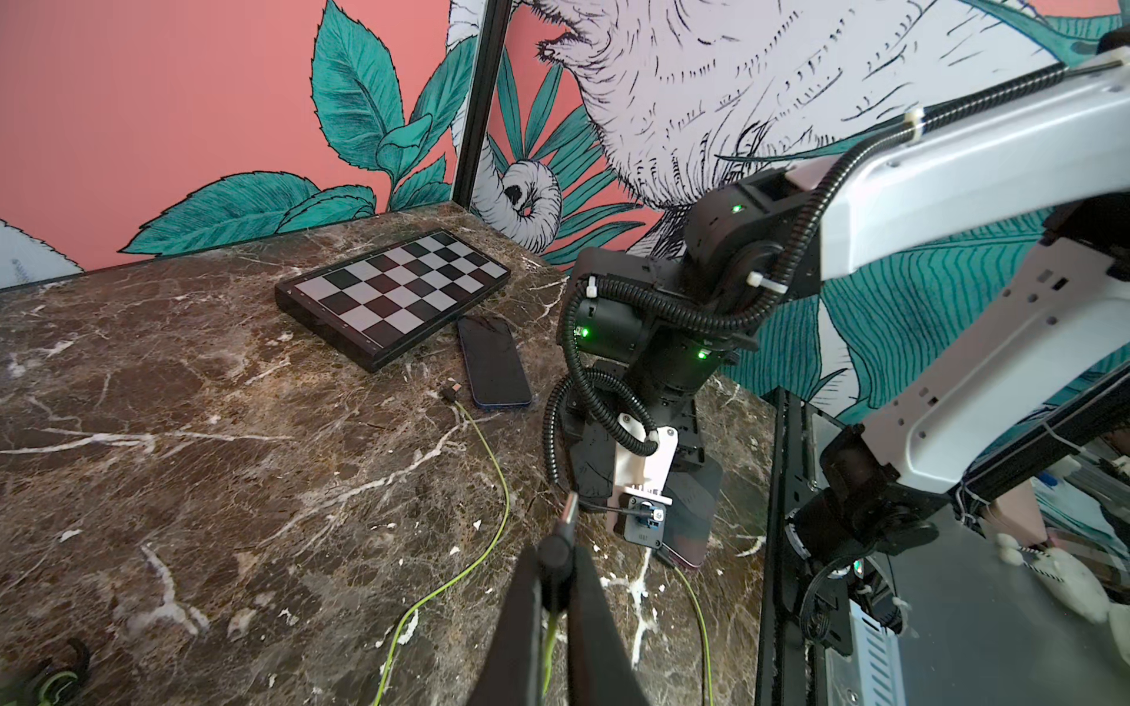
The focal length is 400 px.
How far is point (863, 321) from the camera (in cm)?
60.9
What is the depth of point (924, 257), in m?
0.545
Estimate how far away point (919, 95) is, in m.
0.486
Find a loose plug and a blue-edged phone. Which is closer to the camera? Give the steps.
Loose plug: pixel (452, 392), depth: about 43.7 cm
Blue-edged phone: pixel (495, 360), depth: about 49.8 cm
Comparison: 43.7 < 49.8
Answer: loose plug
